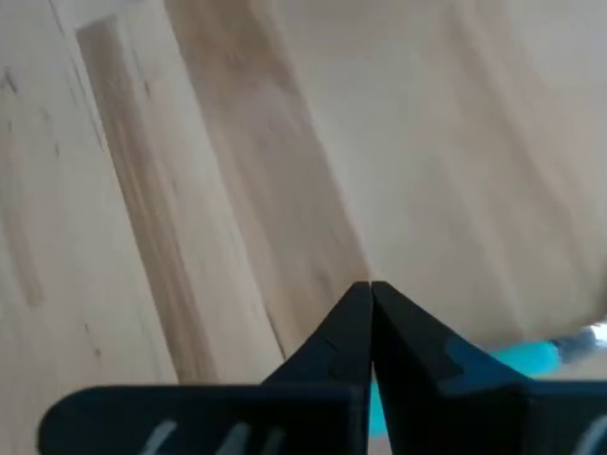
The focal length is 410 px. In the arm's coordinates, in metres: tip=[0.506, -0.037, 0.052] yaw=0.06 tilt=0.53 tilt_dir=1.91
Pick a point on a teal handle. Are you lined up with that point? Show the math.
Teal handle: pixel (534, 358)
Where the gripper would land: (382, 295)
Offset right in the image ≈ 0.053 m
Offset up in the image ≈ -0.021 m
Image right, in the arm's axes = (cos(yaw), sin(yaw)) = (cos(0.06), sin(0.06)) = (0.998, 0.060)
Image up, in the arm's axes = (-sin(yaw), cos(yaw)) = (-0.060, 0.998)
Move = offset right × image right + offset up × image up = 0.053 × (0.998, 0.060) + (-0.021) × (-0.060, 0.998) = (0.054, -0.018) m
Goal = tip + move = (0.506, -0.037) + (0.054, -0.018) = (0.560, -0.055) m
Length of the move = √(0.054² + (-0.018)²) = 0.057 m
Lined up (within 0.02 m)? 0.057 ≥ 0.02, so no
